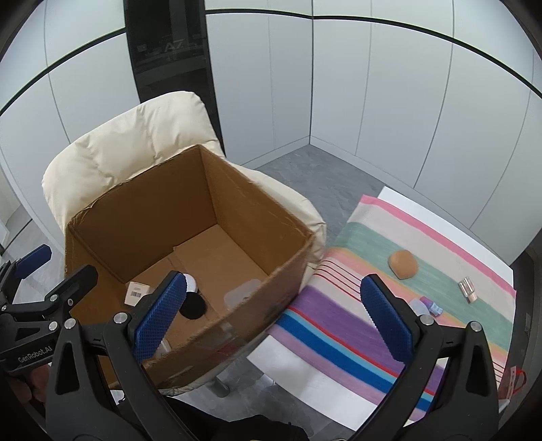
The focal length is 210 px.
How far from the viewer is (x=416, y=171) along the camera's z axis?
1.014 meters

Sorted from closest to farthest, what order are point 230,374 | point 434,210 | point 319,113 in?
point 230,374 → point 434,210 → point 319,113

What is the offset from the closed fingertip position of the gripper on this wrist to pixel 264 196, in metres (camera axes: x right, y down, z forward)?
(-0.010, -0.058, 0.137)

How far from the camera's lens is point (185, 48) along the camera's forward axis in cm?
66.5

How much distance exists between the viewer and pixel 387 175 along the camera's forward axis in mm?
1200

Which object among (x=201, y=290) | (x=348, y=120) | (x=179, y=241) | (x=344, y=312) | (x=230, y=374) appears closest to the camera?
(x=344, y=312)

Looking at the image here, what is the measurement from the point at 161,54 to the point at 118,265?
858mm

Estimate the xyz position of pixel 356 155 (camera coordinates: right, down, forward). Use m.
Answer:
(0.589, -0.406, 1.333)

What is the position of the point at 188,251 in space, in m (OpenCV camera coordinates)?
(-0.186, 0.086, 0.437)

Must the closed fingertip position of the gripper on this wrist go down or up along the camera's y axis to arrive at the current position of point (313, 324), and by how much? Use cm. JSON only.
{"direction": "down", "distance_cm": 14.1}

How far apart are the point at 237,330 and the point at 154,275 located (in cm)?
28.4

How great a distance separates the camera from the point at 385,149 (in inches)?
44.09

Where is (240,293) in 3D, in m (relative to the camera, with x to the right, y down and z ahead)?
(-0.056, 0.143, 0.353)

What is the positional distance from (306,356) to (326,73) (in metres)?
1.479

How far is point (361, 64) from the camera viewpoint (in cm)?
91.1

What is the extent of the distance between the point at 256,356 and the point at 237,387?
0.482 metres

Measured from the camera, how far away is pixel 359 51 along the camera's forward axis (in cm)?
85.7

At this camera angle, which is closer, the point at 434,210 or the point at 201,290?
the point at 201,290

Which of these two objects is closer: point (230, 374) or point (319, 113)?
point (230, 374)

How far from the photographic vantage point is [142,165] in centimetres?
47.4

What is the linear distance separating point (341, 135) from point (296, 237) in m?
1.318

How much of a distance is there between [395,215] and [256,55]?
1.049 m

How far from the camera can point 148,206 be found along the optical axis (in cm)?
33.8

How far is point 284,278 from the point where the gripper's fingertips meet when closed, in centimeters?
9.4

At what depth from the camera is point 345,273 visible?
358 mm

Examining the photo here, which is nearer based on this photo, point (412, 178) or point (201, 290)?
point (201, 290)

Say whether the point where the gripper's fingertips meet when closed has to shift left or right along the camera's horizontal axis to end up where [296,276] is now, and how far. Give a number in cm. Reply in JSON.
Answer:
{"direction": "right", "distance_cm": 2.9}
